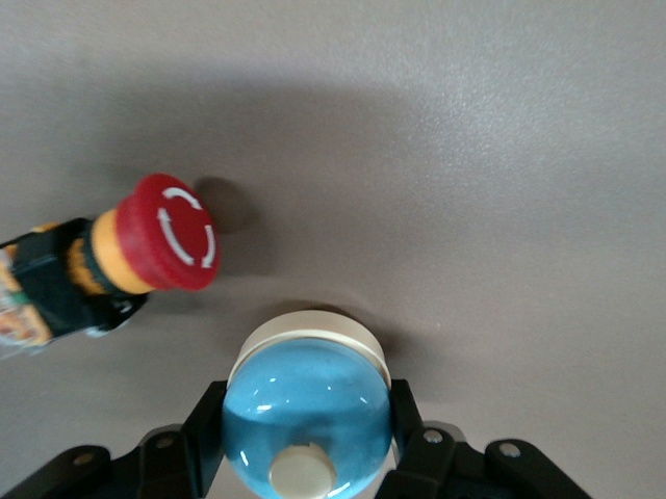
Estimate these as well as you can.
> what depth is the table seen at x=468, y=156 at
a) 23.8 centimetres
b) 13.5 centimetres
b
> I need to know if the point at x=30, y=326 is closer than 21 centimetres to the camera.
a) Yes
b) No
a
> I need to know which of the point at x=439, y=393 and the point at x=233, y=69 is farther from the camera.
a) the point at x=439, y=393
b) the point at x=233, y=69
a
> The point at x=405, y=123 and the point at x=150, y=393: which of them is farther from the lens?
a) the point at x=150, y=393
b) the point at x=405, y=123
a
> The blue bell seen at x=306, y=405 is how far from the camera?
a) 27.7 centimetres
b) 18.1 centimetres
c) 11.8 centimetres
d) 42.5 centimetres
c
> Give the depth of the point at x=390, y=126 relative to the camera.
a) 13.3 centimetres
b) 28.6 centimetres
c) 61.4 centimetres
a
> camera to the point at x=323, y=297 distance pls
a) 9.7 centimetres
b) 15.3 centimetres
c) 6.1 centimetres
b
